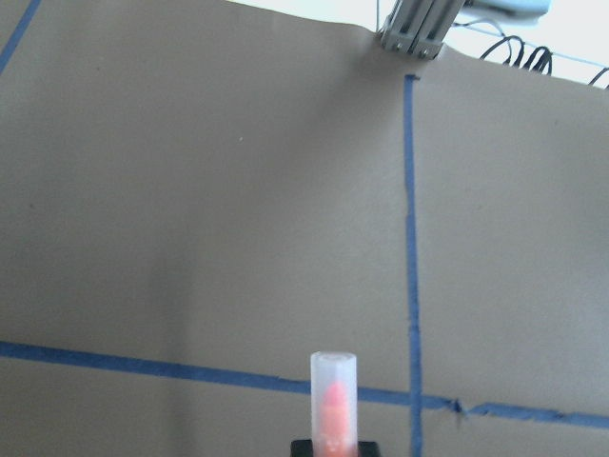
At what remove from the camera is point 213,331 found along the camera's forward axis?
31.3 centimetres

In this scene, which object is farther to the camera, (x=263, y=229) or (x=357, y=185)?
(x=357, y=185)

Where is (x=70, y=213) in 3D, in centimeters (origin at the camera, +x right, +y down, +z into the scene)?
(-17.5, -1.3, 33.1)

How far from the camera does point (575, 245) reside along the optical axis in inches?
15.50

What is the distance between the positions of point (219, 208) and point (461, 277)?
204mm

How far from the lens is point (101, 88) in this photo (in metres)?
0.379

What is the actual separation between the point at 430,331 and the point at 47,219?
0.299 metres

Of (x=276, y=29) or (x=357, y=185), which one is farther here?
(x=276, y=29)

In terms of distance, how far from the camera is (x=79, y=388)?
285 millimetres

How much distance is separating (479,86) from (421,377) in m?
0.299

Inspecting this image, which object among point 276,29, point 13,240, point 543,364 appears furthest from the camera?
point 276,29

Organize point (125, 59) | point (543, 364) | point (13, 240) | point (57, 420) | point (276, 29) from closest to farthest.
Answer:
point (57, 420)
point (13, 240)
point (543, 364)
point (125, 59)
point (276, 29)

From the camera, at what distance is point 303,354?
1.040 ft

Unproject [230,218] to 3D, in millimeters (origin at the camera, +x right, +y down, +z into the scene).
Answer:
(-59, -10, 350)

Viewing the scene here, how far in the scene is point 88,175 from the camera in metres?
0.345

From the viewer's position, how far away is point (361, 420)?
306 mm

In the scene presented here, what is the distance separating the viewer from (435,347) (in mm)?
335

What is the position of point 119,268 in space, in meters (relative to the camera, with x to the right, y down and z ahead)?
(-0.134, 0.027, 0.320)

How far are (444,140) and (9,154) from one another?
1.210 ft

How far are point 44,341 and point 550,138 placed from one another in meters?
0.471

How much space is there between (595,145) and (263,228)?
0.351 m

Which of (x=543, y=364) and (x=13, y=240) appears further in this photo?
(x=543, y=364)

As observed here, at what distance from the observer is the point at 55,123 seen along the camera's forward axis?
1.176 ft
